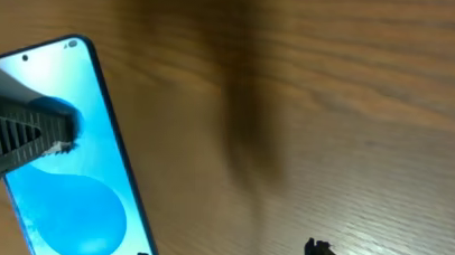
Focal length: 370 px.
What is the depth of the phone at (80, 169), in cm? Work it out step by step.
Physical size ≈ 7.5 cm
Edges: (8, 192), (126, 155)
Apparent size = sqrt((126 - 8)^2 + (192 - 155)^2) = 124 px
Depth = focal length * physical size / apparent size = 370 * 7.5 / 124 = 22.4 cm
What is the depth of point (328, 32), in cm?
25.1
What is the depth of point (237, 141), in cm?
30.6
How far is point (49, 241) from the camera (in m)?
0.220
